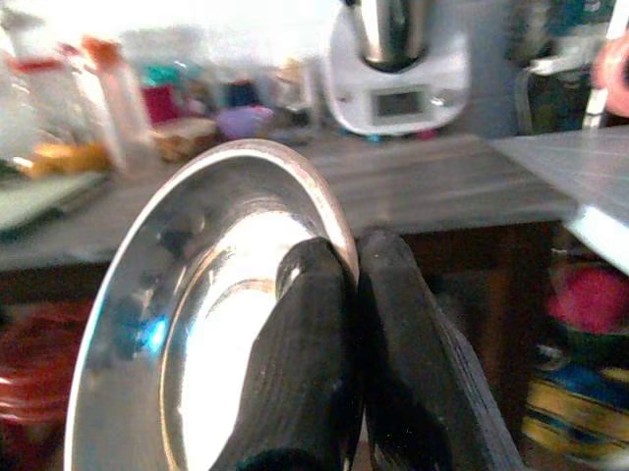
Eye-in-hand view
Using depth, how far is the spot at [500, 247] from the spot at [185, 108], in centimeters? Number only.
86.5
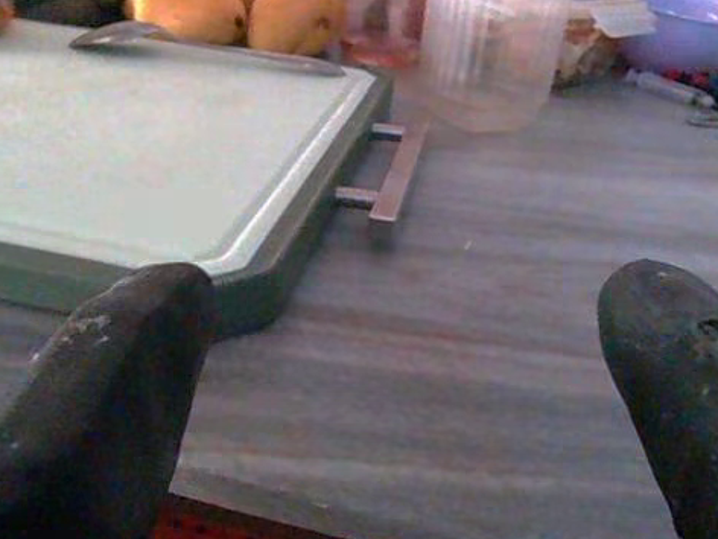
Using depth, how far is the spot at [139, 216] from the spot at [304, 153], in centimeters? Number only.
8.9
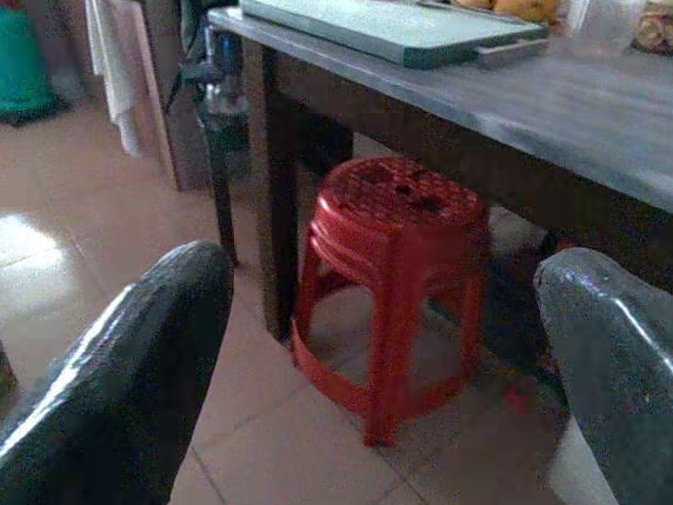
Using depth, how far is the spot at [633, 478] from the spot at [532, 417], in centimeters? Number only.
103.1
